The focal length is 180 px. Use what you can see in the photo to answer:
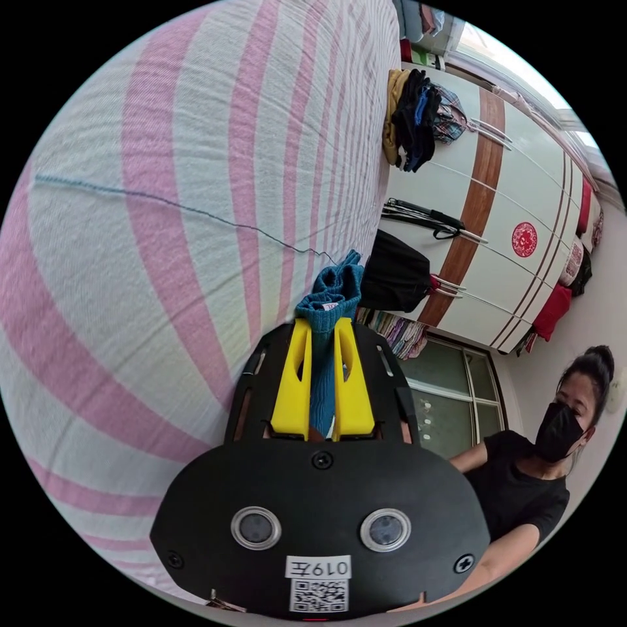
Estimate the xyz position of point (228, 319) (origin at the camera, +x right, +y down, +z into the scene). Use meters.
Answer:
(-0.046, 0.000, 0.088)

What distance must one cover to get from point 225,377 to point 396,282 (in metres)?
1.698

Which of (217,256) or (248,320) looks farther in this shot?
(248,320)

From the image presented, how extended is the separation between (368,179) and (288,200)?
38.1cm

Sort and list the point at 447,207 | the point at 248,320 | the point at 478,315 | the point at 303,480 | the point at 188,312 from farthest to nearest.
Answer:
the point at 478,315, the point at 447,207, the point at 248,320, the point at 188,312, the point at 303,480

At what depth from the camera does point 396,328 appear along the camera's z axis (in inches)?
84.21

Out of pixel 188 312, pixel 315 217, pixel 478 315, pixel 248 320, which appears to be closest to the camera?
pixel 188 312

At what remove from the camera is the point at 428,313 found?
1.773 meters

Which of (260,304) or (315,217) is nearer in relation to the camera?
(260,304)

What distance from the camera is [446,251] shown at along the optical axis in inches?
53.31

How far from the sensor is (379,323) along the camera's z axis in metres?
2.230

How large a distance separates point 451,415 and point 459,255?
170.4 centimetres

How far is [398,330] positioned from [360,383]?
229.5 cm

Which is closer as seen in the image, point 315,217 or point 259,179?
point 259,179

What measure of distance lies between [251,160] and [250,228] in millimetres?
34

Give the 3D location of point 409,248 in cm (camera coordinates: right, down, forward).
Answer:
(78.7, -60.1, 139.3)

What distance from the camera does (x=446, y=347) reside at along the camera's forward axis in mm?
2425

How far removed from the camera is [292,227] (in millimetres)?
121

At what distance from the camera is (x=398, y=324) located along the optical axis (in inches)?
82.65

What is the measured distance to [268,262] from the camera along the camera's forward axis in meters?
0.108

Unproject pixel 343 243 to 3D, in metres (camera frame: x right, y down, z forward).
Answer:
(0.045, -0.129, 0.299)

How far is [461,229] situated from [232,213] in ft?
6.010

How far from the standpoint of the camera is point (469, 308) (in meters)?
1.550
